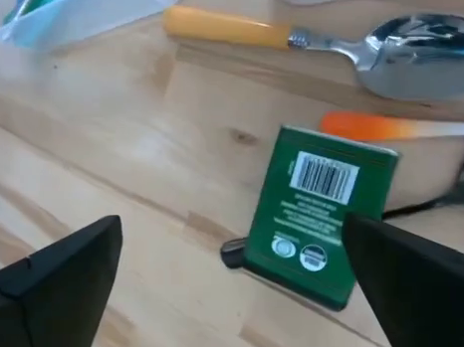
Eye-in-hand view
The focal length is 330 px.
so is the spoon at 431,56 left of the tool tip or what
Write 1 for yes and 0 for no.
0
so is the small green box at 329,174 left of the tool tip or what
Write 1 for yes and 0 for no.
0
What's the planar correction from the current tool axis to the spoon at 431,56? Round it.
right 0.09 meters, up 0.06 meters
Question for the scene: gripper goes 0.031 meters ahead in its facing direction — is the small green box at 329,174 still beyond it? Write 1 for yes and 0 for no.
1
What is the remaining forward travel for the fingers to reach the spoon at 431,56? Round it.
0.06 meters
